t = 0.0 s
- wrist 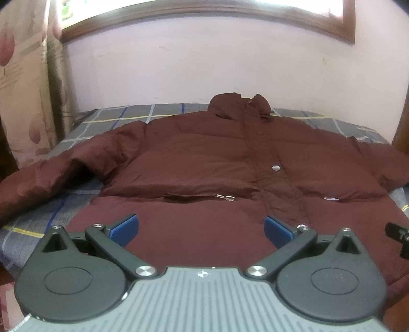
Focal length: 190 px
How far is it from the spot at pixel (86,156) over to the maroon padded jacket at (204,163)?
approx 19cm
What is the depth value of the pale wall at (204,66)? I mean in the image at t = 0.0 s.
The pale wall at (204,66) sits about 56cm away.
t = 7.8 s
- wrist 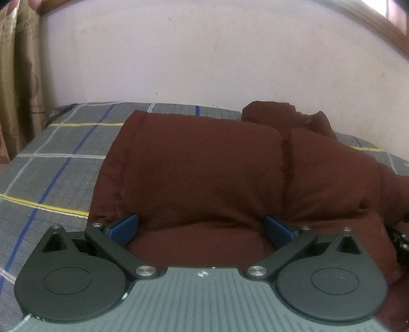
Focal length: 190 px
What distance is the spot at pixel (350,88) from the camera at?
34cm.
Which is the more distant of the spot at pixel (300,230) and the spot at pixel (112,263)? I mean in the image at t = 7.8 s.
The spot at pixel (300,230) is more distant.
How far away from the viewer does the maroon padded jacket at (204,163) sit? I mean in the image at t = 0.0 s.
That's 31cm.
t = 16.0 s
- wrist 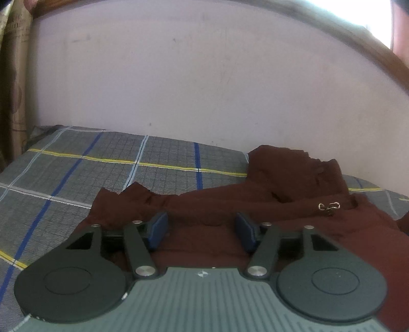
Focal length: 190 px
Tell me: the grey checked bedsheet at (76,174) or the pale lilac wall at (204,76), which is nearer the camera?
The grey checked bedsheet, by the look of it.
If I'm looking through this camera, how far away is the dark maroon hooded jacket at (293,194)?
It's 24cm away.
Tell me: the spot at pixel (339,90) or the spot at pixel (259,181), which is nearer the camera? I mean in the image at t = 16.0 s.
The nearer one is the spot at pixel (259,181).
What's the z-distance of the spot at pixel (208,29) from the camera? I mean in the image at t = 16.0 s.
About 29cm from the camera.
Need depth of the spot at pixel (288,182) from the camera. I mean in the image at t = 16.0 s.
Estimated at 25cm.
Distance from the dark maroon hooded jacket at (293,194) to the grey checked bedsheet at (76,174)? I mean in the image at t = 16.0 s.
I'd say 32cm.
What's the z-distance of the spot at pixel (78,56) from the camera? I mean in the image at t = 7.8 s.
35cm, roughly.
